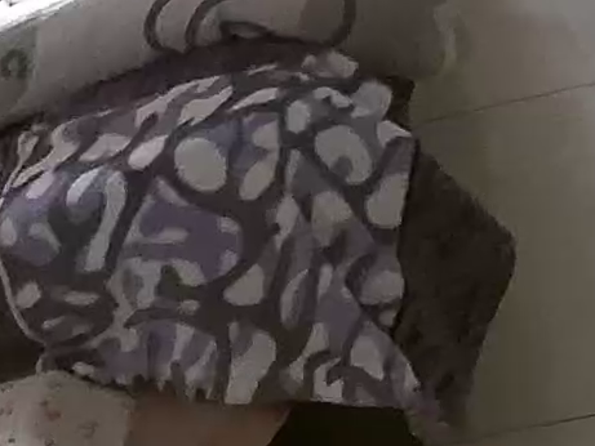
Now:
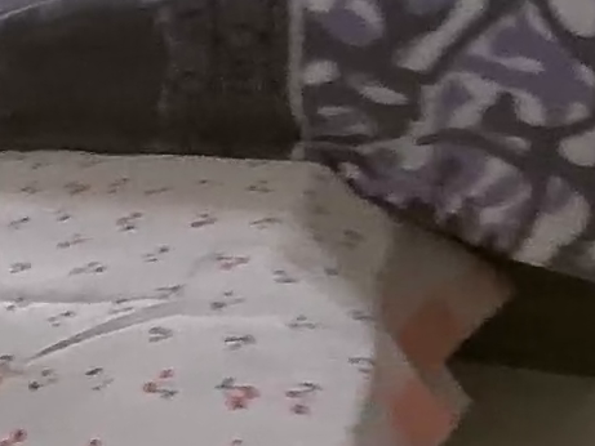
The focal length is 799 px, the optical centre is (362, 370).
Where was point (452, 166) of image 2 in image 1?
[154, 340]
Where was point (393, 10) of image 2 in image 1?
[61, 226]
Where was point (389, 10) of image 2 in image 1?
[58, 227]
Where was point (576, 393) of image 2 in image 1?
out of view
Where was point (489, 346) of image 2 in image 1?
out of view
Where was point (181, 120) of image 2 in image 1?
out of view
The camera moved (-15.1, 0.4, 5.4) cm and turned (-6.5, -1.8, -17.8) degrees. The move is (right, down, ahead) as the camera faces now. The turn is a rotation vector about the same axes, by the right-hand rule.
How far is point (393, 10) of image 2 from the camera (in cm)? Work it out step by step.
Same point in image 1: (61, 226)
Lens distortion: too large to triangulate
Depth by eye ≈ 41.9 cm
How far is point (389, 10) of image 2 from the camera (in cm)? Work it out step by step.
Same point in image 1: (58, 227)
Lens distortion: too large to triangulate
Depth by eye ≈ 42.0 cm
